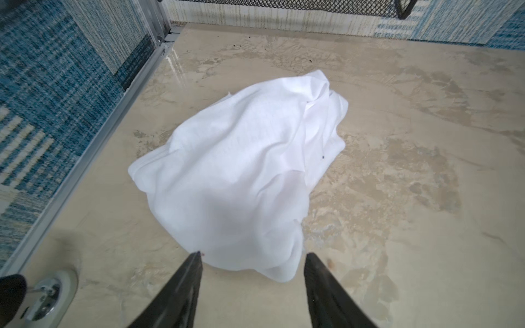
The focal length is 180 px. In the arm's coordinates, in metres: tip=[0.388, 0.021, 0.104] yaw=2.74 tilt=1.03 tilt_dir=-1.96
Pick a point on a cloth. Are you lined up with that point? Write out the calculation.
Cloth: at (228, 181)
Going straight down, the gripper lands at: (253, 271)
Error right in the picture ≈ -0.020 m
Error up in the picture ≈ 0.062 m
Picture right, in the arm's axes = (cos(yaw), sin(yaw)) = (cos(2.74), sin(2.74)) = (-0.920, 0.391)
Picture up, in the arm's axes = (-sin(yaw), cos(yaw)) = (-0.391, -0.920)
Move = error right × picture right + error up × picture up = -0.020 × (-0.920, 0.391) + 0.062 × (-0.391, -0.920) = (-0.006, -0.065) m
New position = tip + move = (0.388, 0.021) + (-0.006, -0.065) = (0.382, -0.044) m
Distance to move = √((-0.006)² + (-0.065)²) = 0.065 m
Lined up (within 0.02 m)? 0.065 ≥ 0.02, so no
